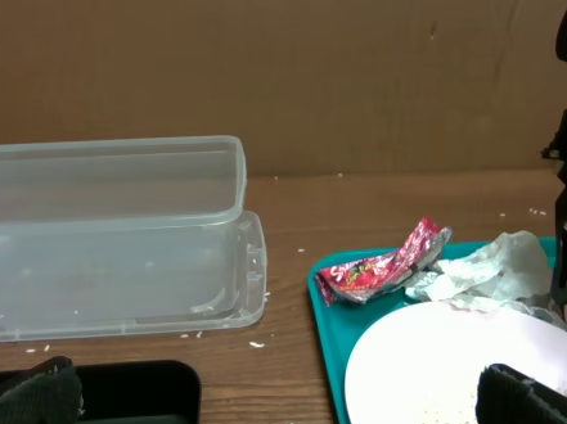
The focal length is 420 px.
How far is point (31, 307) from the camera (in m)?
0.360
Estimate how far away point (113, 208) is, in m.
0.461
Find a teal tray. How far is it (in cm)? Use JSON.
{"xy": [343, 319], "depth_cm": 34.8}
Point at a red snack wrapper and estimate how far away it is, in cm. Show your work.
Location: (354, 282)
Opposite edges: (323, 297), (450, 232)
Size in pixels = √((450 - 323)² + (297 - 232)²) = 143 px
True size ≈ 13.4 cm
Depth = focal length × true size / size in pixels = 420 × 13.4 / 143 = 39.4 cm
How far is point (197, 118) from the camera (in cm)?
57.1
